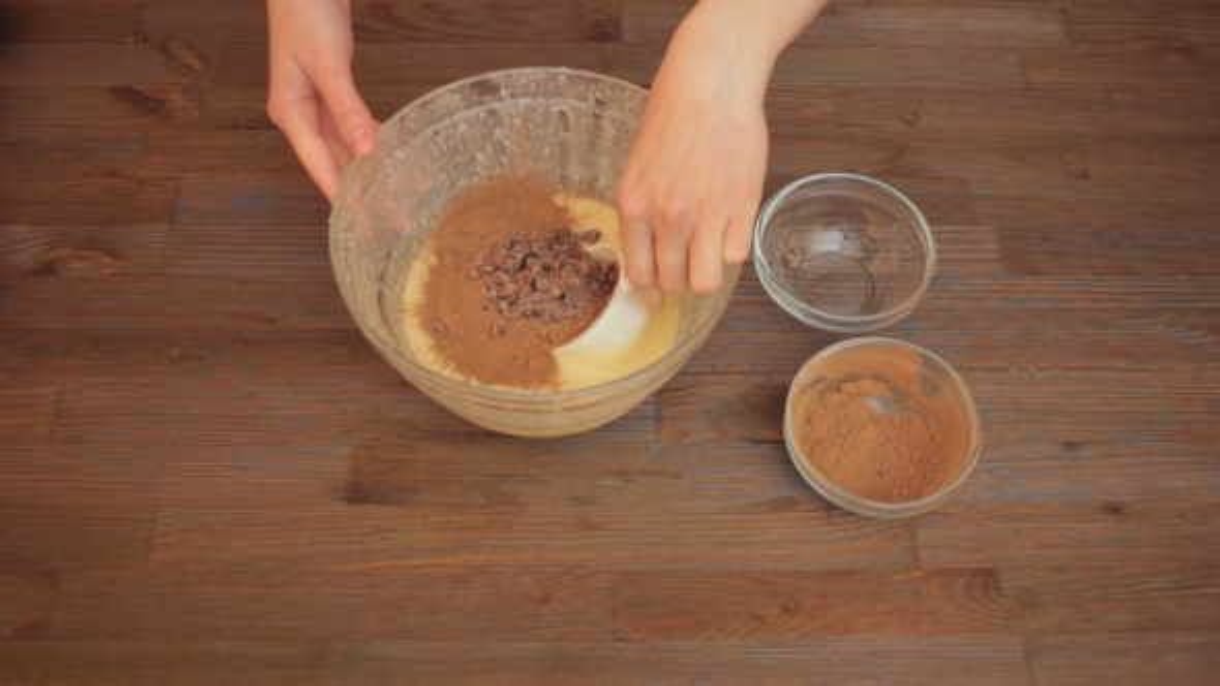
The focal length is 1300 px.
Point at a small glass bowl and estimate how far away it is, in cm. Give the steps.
Pixel: (923, 391)
Endpoints: (799, 372), (977, 459)
Apparent span = sqrt((977 - 799)^2 + (459 - 372)^2) = 198 px
True span: about 11.2 cm
Distance from the camera = focal length * true span / apparent span = 1300 * 11.2 / 198 = 73.5 cm
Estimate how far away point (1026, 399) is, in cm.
74.7
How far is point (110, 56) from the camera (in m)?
0.860
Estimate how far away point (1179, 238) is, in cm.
80.1
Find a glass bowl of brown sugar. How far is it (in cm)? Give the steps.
Pixel: (881, 428)
Endpoints: (788, 393), (974, 461)
Apparent span = sqrt((974 - 788)^2 + (461 - 393)^2) = 198 px
True span: about 11.1 cm
Distance from the camera = focal length * true span / apparent span = 1300 * 11.1 / 198 = 72.9 cm
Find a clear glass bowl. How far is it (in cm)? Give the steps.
Pixel: (464, 156)
Endpoints: (460, 81), (546, 437)
Apparent span = sqrt((546 - 460)^2 + (437 - 81)^2) = 366 px
True span: about 21.0 cm
Distance from the camera = focal length * true span / apparent span = 1300 * 21.0 / 366 = 74.6 cm
